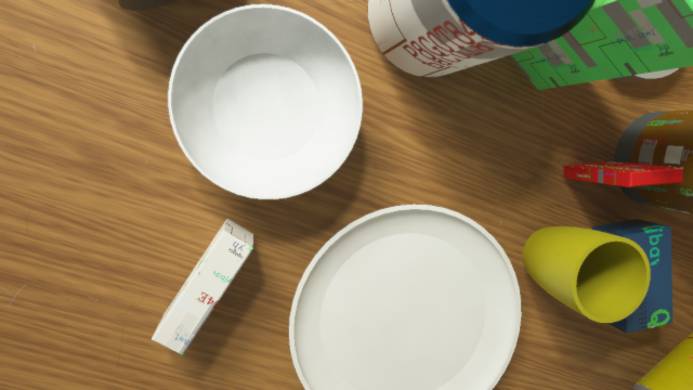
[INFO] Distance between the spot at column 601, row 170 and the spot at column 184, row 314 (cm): 24.7 cm
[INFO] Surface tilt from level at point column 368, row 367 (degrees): 0°
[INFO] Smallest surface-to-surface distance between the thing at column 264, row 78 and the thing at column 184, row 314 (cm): 2.1 cm
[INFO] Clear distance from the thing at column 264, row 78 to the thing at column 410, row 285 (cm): 3.9 cm
